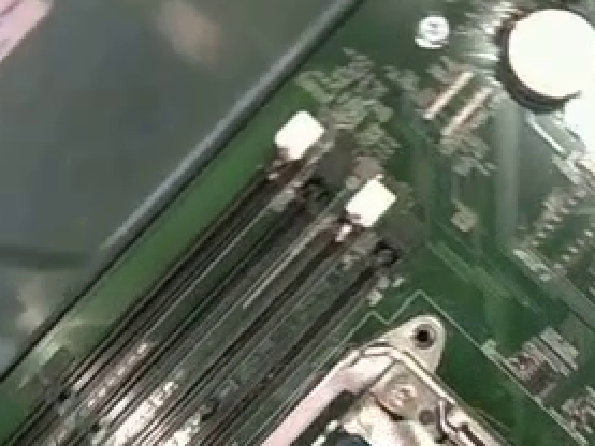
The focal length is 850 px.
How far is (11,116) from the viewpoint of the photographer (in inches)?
4.32

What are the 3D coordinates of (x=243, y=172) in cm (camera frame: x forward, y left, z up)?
(19.7, 1.2, 1.1)

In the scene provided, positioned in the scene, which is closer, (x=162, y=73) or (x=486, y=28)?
(x=162, y=73)

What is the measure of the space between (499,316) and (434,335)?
0.015m

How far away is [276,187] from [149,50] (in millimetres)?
69

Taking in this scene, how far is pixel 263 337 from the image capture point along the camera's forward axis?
0.635 feet

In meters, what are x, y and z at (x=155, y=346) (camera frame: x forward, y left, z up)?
(0.195, 0.032, -0.028)

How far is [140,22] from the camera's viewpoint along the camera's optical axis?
0.119m

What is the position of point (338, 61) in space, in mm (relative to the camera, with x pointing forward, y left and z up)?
(199, -10, 37)

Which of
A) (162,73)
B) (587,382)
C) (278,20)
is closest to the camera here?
(162,73)

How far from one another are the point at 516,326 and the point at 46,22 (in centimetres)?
13.1

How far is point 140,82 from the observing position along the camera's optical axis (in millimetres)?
136

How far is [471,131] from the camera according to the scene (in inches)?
7.72

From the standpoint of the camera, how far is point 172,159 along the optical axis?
184 mm

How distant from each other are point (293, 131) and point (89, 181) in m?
0.048

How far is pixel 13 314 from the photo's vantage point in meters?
0.177

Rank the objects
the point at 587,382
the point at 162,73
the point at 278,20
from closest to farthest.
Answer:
the point at 162,73 < the point at 278,20 < the point at 587,382

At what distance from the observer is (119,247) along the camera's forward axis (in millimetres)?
196

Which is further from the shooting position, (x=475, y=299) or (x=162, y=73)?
(x=475, y=299)

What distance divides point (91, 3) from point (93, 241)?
0.281ft

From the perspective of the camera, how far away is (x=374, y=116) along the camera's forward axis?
0.197 m
